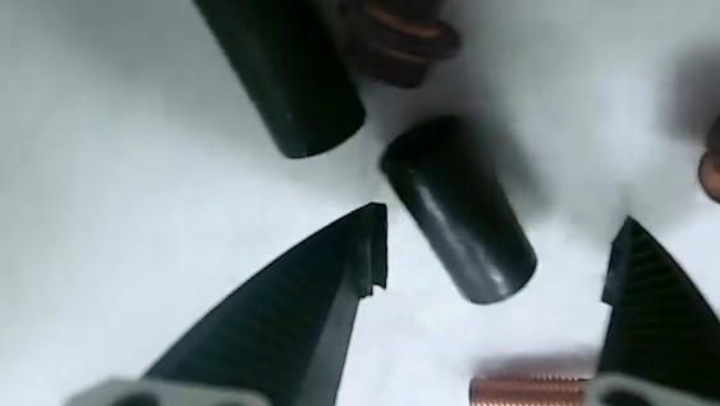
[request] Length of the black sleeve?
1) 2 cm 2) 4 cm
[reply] 2)
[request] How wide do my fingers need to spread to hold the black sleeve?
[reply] 2 cm
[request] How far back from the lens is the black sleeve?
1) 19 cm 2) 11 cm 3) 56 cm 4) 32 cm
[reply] 2)
